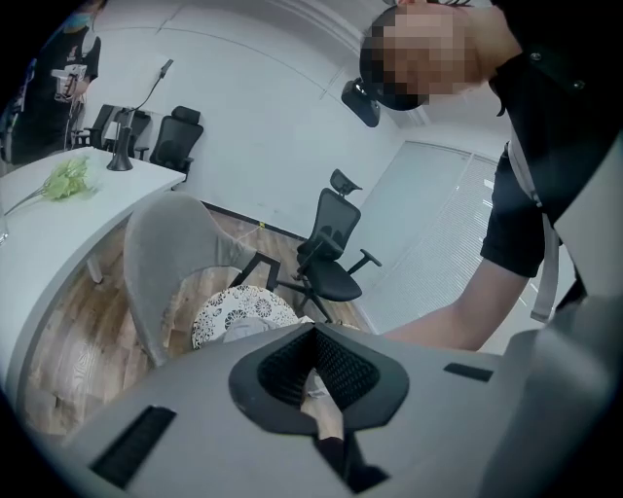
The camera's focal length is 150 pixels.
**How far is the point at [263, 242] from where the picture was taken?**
1.90 m

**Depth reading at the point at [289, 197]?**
2.11 m

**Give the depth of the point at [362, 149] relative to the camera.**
1.90 m

